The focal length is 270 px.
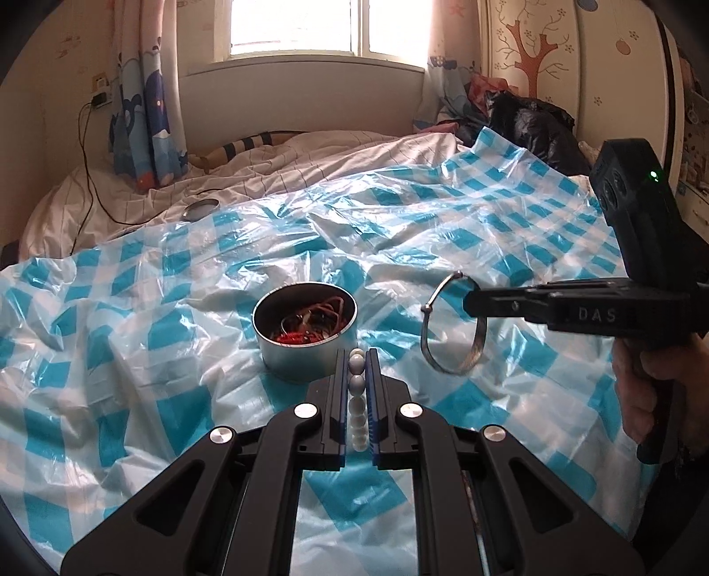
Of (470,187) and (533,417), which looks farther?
(470,187)

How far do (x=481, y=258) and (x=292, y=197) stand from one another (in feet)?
1.465

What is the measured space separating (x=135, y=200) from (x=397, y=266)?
723 mm

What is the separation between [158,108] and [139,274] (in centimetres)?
55.8

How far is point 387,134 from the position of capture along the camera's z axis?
1162mm

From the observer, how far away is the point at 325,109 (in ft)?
3.169

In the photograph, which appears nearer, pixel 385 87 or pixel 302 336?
pixel 302 336

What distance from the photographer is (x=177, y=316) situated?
261 millimetres

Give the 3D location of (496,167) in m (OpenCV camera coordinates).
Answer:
(0.471, -0.398, 0.737)

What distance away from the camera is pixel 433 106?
111.3 cm

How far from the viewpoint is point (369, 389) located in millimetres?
96

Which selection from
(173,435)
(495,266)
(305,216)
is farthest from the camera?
(305,216)

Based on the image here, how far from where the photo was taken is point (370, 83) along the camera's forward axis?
0.976 m

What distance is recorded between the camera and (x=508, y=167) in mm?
710

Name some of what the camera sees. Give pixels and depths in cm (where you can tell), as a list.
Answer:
- bangle (452, 324)
- black cable (89, 177)
- round metal tin (305, 337): 24.3 cm
- white bead bracelet (357, 386)

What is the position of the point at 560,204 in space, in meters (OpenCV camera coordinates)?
(0.590, -0.241, 0.581)

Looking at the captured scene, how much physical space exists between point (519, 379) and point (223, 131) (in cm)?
110.9

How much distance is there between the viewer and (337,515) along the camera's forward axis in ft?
0.455
